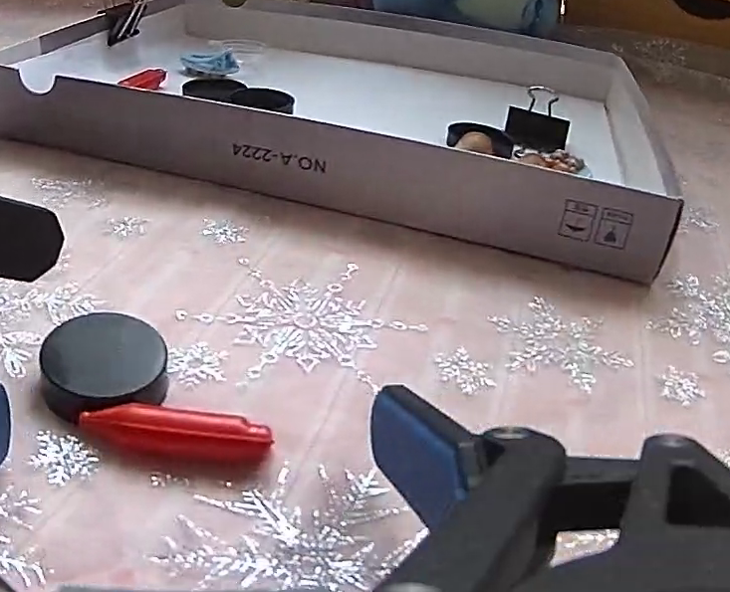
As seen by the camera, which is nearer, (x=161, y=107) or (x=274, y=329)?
(x=274, y=329)

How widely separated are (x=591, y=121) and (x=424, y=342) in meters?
0.248

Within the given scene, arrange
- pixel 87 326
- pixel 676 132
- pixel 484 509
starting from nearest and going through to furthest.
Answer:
pixel 484 509 → pixel 87 326 → pixel 676 132

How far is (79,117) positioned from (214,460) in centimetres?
18.0

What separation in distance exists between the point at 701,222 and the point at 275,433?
9.30 inches

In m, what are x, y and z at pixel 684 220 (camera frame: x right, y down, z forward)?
(0.149, -0.030, 0.319)

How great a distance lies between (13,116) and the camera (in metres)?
0.290

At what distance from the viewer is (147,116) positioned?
275mm

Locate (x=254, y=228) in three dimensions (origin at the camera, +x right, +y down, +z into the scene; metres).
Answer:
(-0.039, -0.024, 0.261)

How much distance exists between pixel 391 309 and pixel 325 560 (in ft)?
0.324

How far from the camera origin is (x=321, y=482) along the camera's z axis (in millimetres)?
171

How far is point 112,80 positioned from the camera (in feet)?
1.252

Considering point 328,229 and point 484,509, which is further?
point 328,229

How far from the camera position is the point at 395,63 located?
46.3 cm

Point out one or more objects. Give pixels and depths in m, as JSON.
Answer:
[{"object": "shallow white box", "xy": [306, 161], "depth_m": 0.271}, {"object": "black cap", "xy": [104, 357], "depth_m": 0.178}]

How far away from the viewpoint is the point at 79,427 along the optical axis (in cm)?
16.9

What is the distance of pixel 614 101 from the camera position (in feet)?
1.384

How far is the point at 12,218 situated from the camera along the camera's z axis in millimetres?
156
